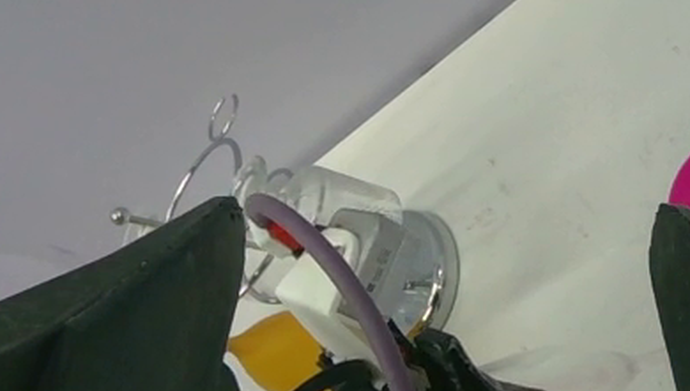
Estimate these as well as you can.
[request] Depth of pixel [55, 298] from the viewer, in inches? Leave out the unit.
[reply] 3.9
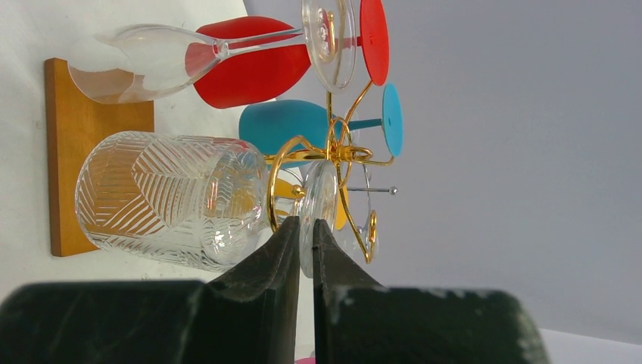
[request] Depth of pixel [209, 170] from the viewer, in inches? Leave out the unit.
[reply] 6.0
